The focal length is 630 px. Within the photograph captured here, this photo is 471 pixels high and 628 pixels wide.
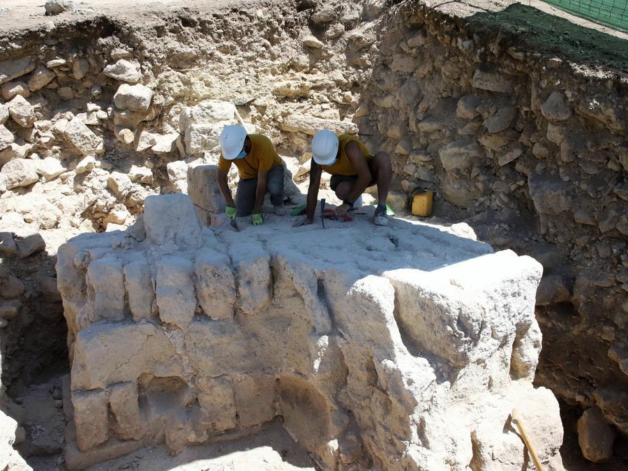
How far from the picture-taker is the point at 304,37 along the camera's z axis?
7.43 metres

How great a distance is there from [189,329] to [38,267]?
2237 millimetres

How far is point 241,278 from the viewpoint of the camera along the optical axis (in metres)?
3.98

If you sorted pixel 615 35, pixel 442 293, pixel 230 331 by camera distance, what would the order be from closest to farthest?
pixel 442 293, pixel 230 331, pixel 615 35

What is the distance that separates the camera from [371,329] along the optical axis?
362 cm

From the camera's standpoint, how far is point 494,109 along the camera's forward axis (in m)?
6.22

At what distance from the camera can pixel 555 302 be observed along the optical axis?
5.63m

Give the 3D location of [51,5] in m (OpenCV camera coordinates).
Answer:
(-2.65, -2.32, 6.35)

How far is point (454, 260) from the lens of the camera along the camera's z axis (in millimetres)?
3879

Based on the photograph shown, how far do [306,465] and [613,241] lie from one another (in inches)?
125

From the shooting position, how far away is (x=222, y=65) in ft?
23.1

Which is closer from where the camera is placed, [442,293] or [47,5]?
[442,293]

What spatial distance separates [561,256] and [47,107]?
205 inches

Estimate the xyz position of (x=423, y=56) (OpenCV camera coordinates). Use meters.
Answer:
(1.22, -2.00, 7.09)

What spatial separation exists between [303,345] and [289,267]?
1.69 feet

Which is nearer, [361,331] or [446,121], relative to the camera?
[361,331]

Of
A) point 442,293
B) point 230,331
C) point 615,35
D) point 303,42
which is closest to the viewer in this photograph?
point 442,293

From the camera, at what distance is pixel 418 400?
11.3ft

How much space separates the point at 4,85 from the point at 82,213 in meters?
1.43

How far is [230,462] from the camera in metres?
4.11

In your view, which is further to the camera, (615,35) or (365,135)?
(365,135)

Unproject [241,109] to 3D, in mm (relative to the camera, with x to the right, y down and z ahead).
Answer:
(-824, -1439, 7183)

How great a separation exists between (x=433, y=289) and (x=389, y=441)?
3.07ft
